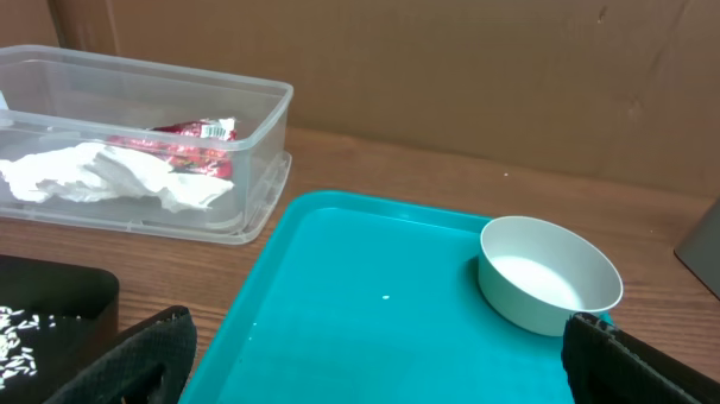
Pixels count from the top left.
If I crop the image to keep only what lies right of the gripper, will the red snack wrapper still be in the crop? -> No.
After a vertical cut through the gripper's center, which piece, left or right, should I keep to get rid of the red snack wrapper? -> Right.
